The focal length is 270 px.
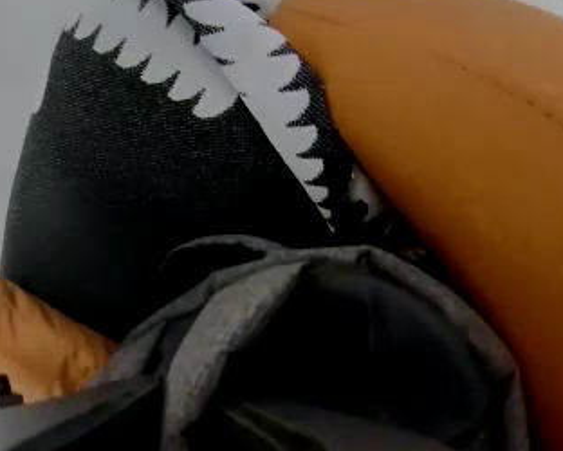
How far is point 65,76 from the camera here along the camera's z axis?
0.119 metres

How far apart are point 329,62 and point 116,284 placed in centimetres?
21.6

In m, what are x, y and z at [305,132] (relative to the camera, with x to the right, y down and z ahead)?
(0.013, -0.046, 0.139)

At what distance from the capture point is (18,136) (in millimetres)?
169

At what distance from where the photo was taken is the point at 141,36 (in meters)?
0.118

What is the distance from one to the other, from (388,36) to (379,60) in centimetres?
1.1

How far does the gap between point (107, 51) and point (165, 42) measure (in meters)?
0.034

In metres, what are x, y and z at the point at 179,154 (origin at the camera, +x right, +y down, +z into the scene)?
(-0.058, -0.044, 0.152)

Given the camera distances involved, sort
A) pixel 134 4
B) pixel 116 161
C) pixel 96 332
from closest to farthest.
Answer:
pixel 134 4
pixel 116 161
pixel 96 332

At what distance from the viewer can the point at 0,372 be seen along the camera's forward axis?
0.139 m

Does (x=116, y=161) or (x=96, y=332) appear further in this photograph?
(x=96, y=332)

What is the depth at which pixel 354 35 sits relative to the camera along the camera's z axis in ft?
0.384

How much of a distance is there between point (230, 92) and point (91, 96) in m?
0.084

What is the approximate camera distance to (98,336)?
217 millimetres

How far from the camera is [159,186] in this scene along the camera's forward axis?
161 mm

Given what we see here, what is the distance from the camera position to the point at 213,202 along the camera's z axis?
171 millimetres

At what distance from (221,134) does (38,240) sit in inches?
7.30

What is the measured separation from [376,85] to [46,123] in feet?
0.636

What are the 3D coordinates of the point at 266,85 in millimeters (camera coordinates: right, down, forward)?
(-4, -68, 130)

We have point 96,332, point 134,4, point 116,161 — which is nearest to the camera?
point 134,4

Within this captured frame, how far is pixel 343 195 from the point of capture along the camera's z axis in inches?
6.31

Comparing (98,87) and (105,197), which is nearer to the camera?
(98,87)
